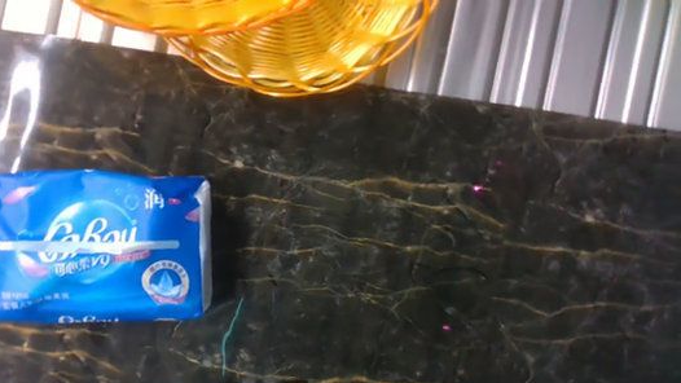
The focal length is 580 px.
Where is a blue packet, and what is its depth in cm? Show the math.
Pixel: (99, 233)
Edge pixels: (98, 171), (98, 321)
Size in pixels = 321 - 171 = 150 px
True size ~ 10.1 cm
Depth = focal length * true size / size in pixels = 580 * 10.1 / 150 = 39.1 cm
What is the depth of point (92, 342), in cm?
42.5
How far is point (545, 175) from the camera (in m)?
0.430
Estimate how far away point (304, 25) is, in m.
0.413
